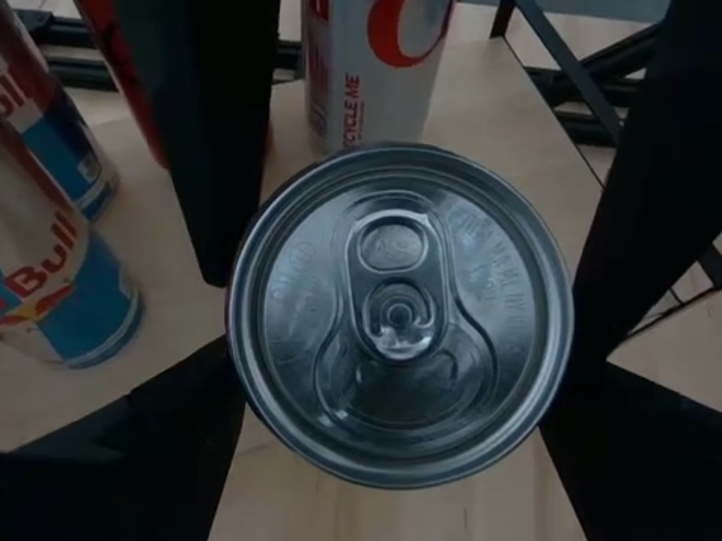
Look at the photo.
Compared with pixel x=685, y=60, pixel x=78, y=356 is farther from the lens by 0.125 meters.
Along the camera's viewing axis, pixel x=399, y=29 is 0.188 meters out.
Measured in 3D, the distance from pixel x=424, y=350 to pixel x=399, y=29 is 0.151 meters.
